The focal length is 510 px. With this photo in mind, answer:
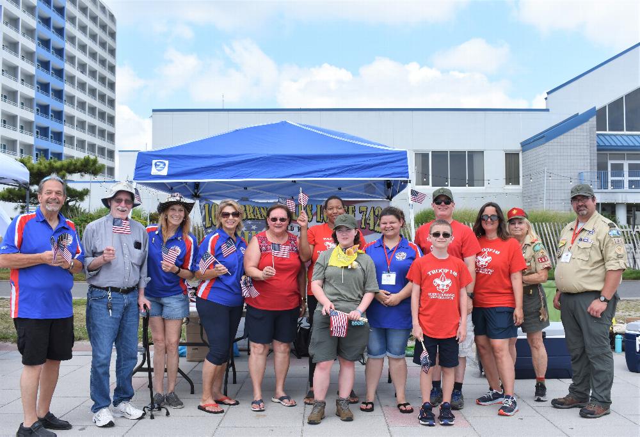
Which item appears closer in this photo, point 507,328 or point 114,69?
point 507,328

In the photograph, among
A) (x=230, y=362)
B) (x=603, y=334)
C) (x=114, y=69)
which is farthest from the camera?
(x=114, y=69)

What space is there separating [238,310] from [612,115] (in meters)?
28.8

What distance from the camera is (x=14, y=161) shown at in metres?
9.18

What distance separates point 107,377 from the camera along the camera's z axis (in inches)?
167

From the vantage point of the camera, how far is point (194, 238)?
491 centimetres

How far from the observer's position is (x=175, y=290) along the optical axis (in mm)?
4707

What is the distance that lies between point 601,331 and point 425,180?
19528mm

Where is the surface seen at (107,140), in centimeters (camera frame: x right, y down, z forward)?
(-2714, -996, 6550)

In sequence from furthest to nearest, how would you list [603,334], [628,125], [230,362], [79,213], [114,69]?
1. [114,69]
2. [628,125]
3. [79,213]
4. [230,362]
5. [603,334]

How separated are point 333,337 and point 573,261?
228 centimetres

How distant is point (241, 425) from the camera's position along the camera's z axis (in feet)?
14.1

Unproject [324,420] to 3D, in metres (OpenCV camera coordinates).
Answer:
(0.04, 1.73, 4.41)

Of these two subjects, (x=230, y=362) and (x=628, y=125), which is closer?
(x=230, y=362)

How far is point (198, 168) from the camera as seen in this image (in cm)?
574

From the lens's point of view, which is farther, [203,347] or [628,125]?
[628,125]

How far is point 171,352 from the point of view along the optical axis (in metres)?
4.72

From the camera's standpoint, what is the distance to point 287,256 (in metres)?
4.73

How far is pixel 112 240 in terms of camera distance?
4305 mm

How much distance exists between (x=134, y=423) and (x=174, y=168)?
8.81 feet

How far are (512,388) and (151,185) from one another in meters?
4.77

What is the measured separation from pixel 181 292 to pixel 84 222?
54.7 feet

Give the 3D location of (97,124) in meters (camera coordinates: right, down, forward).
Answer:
(-27.01, -11.42, 62.38)
